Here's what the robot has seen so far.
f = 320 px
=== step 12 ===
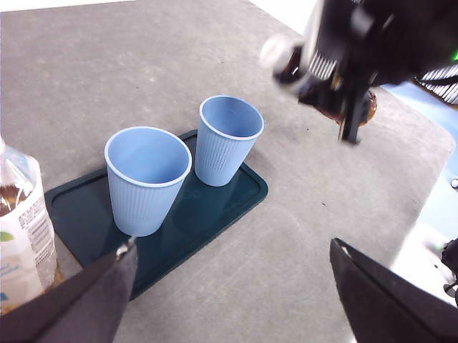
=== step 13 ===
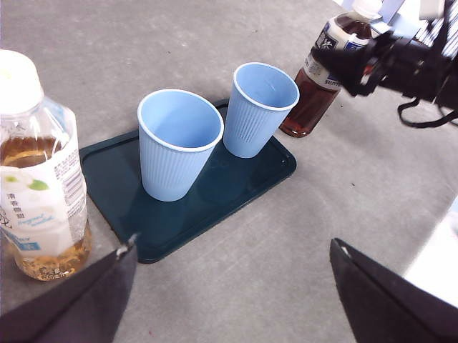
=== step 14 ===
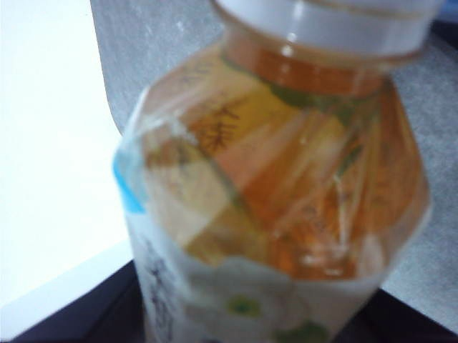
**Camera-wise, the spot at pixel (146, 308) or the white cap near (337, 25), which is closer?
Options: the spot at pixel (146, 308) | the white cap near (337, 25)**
the spot at pixel (146, 308)

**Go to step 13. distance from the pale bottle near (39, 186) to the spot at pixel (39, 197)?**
1.1 centimetres

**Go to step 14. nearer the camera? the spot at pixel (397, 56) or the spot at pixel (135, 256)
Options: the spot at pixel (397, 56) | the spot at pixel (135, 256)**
the spot at pixel (135, 256)

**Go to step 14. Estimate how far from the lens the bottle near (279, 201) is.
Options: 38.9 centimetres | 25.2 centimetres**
25.2 centimetres

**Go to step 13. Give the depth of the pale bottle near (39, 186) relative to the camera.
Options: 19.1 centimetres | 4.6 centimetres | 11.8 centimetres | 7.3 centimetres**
19.1 centimetres

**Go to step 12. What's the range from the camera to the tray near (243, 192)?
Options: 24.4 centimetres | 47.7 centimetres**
47.7 centimetres

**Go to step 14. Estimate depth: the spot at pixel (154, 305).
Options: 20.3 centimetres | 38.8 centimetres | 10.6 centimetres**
10.6 centimetres

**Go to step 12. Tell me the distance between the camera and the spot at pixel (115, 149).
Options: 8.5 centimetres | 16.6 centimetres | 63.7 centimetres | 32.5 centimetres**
32.5 centimetres

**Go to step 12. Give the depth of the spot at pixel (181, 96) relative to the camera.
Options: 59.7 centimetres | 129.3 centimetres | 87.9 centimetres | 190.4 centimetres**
59.7 centimetres

